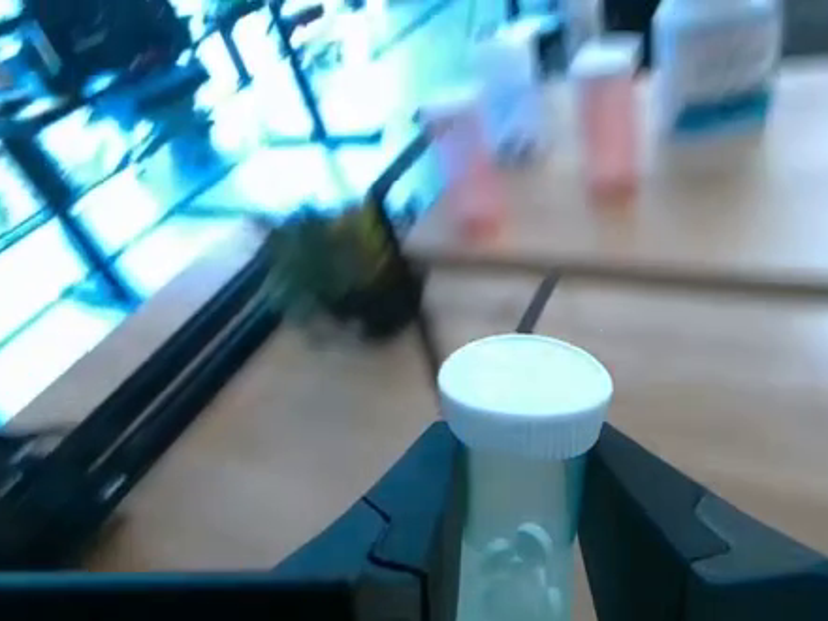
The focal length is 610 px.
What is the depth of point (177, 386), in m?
0.48
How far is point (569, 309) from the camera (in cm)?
46.3
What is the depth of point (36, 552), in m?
0.37
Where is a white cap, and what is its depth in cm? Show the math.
Position in the image: (522, 384)
Opposite edges: (439, 386), (608, 403)
Span in pixels = sqrt((608 - 439)^2 + (403 - 386)^2) = 170 px
True span ≈ 2.5 cm
Distance = focal length * true span / span in pixels = 610 * 2.5 / 170 = 9.0 cm
